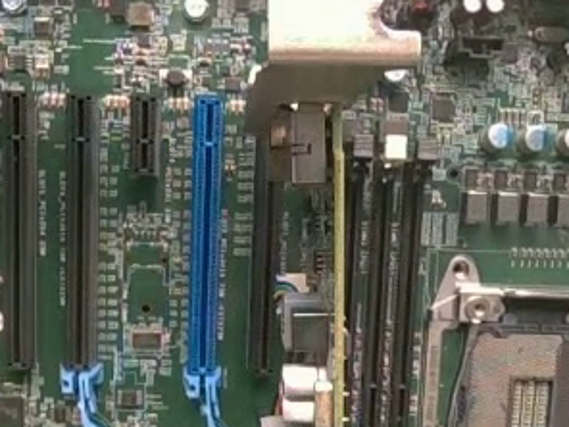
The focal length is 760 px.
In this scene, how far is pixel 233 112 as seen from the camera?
254 millimetres

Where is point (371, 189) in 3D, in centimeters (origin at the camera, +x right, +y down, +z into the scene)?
(2.9, -0.8, 25.6)

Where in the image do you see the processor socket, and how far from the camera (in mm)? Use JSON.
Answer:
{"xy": [537, 387], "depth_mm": 264}

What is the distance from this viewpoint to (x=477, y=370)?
0.859 feet

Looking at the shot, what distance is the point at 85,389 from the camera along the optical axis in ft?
0.779

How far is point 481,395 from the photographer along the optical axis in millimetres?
262

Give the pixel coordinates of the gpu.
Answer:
[302,401]

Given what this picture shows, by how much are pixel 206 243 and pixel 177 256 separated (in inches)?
0.47

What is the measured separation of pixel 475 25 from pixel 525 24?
1.7 cm

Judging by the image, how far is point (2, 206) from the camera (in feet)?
0.809

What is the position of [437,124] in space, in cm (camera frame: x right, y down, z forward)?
(5.1, -2.9, 26.1)

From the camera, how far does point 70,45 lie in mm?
250

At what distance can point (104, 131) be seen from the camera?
0.251 m

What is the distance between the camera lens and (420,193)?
0.256 meters

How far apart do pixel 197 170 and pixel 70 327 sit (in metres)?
0.068

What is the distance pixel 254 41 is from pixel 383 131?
0.169 ft

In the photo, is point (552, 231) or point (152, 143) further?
point (552, 231)
